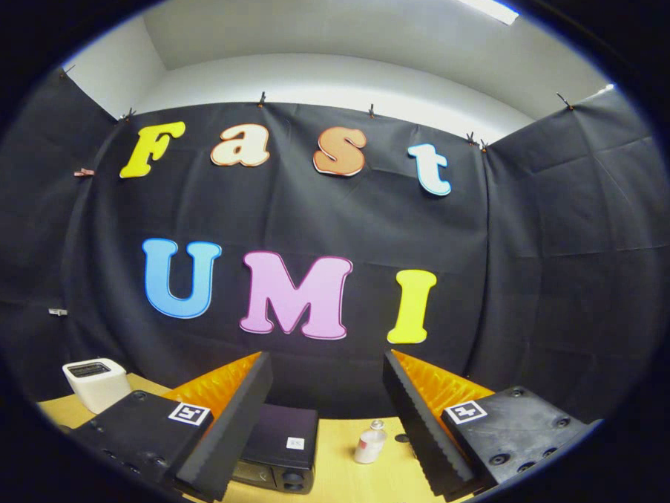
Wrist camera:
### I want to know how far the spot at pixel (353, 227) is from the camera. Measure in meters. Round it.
0.89

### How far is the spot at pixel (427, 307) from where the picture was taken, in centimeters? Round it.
87

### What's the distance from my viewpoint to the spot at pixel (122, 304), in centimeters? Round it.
72

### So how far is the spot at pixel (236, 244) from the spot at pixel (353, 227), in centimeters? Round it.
43

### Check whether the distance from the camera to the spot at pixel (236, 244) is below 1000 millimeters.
yes

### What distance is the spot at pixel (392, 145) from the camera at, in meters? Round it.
0.97

